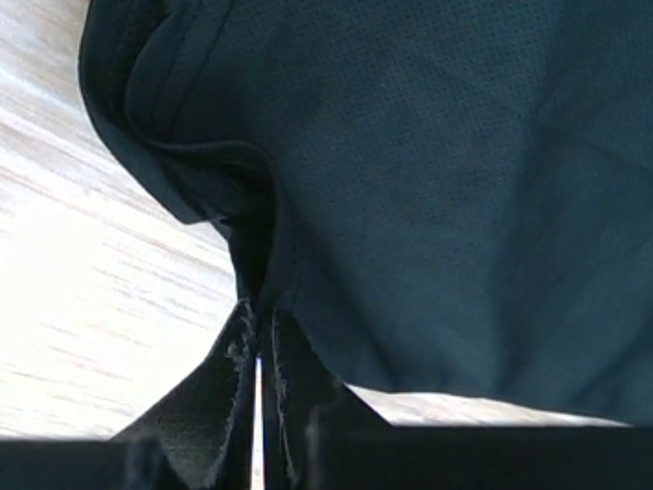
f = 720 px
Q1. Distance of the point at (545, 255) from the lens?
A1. 21.8 cm

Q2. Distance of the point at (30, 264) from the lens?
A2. 17.7 cm

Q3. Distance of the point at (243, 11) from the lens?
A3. 14.0 cm

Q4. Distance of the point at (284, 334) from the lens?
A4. 12.5 cm

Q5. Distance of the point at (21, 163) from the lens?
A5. 15.5 cm

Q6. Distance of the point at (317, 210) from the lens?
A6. 18.4 cm

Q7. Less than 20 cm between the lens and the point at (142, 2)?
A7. Yes

